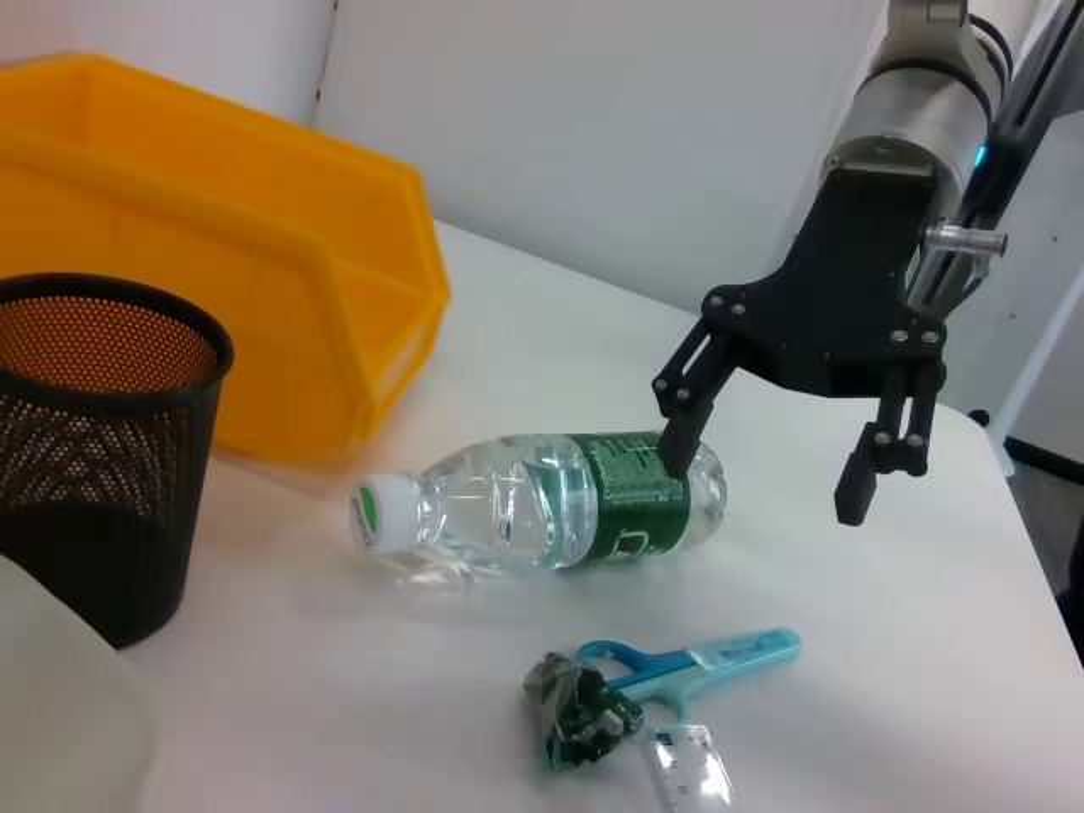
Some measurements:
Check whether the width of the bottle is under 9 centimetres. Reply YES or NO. YES
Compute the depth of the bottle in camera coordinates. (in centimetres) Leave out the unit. 43.2
